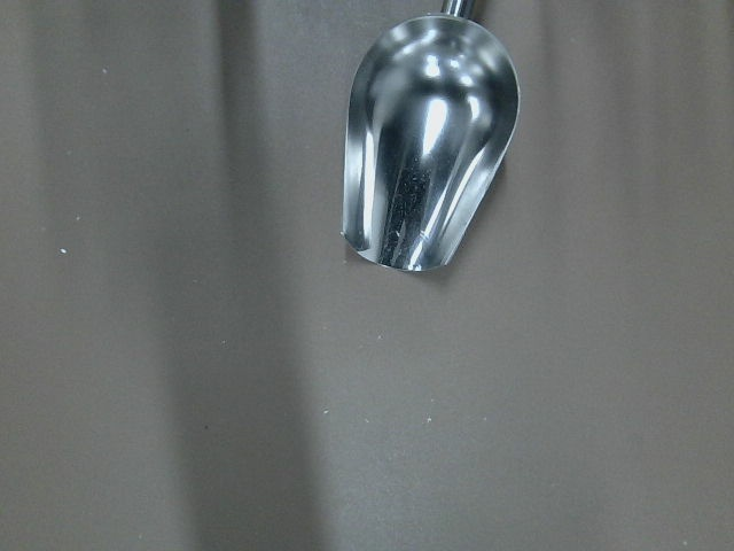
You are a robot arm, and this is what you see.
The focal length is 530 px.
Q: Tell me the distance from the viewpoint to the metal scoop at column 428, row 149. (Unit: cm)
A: 31.2 cm.
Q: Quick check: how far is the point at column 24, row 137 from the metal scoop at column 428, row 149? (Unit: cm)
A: 25.7 cm.
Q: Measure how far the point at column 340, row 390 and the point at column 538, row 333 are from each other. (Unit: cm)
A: 13.3 cm.
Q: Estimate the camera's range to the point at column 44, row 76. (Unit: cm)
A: 33.7 cm.
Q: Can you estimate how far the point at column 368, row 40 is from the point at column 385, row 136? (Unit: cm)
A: 7.1 cm.
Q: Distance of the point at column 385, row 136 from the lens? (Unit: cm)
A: 31.0 cm.
